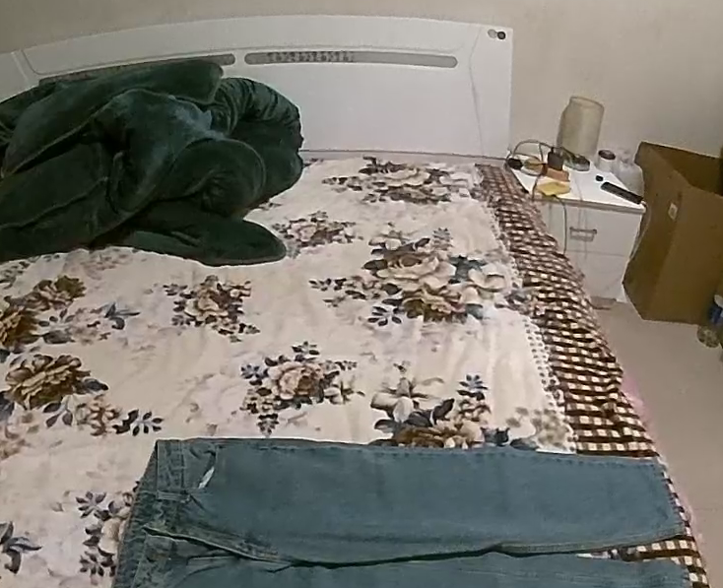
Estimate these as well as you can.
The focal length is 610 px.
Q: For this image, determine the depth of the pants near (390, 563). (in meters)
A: 0.770 meters.
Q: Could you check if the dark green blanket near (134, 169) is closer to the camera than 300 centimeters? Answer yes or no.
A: Yes.
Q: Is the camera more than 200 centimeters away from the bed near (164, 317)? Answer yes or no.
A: No.
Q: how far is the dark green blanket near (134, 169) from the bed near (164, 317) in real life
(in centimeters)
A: 41.2 centimeters.
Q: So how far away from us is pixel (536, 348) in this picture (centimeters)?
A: 117.5 centimeters.
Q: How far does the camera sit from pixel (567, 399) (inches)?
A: 41.5 inches.
